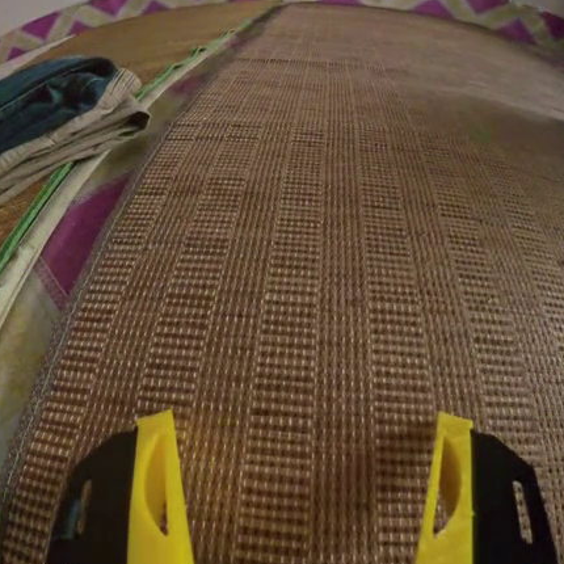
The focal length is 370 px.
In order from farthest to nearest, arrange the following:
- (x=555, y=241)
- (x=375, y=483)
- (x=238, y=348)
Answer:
(x=555, y=241) → (x=238, y=348) → (x=375, y=483)

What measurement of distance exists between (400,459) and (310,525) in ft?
0.196

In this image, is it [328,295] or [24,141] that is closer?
[328,295]

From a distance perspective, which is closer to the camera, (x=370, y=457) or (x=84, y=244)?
(x=370, y=457)

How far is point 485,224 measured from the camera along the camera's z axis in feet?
1.033

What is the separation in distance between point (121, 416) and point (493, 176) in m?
0.425

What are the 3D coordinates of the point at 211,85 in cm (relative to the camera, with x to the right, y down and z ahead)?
(-10.9, -31.2, 56.0)

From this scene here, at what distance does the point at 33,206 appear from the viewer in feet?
1.117

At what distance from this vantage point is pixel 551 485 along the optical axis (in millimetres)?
154

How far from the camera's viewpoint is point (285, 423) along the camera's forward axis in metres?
0.189

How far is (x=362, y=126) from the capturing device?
444 mm

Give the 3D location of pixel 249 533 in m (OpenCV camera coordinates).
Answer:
(-0.018, 0.118, 0.149)

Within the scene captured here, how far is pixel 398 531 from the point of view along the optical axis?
14.5 centimetres

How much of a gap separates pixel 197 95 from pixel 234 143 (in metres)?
0.192

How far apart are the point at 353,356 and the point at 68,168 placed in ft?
1.234

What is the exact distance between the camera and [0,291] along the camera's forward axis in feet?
0.907

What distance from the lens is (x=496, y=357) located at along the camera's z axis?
8.50 inches

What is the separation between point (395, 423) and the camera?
0.613 ft

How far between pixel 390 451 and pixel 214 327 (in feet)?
0.435

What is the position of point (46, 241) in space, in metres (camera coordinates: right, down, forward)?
(-0.232, -0.054, 0.340)

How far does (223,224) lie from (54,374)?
172mm

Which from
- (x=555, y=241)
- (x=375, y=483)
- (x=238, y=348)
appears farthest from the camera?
(x=555, y=241)

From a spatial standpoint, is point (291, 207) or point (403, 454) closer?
point (403, 454)
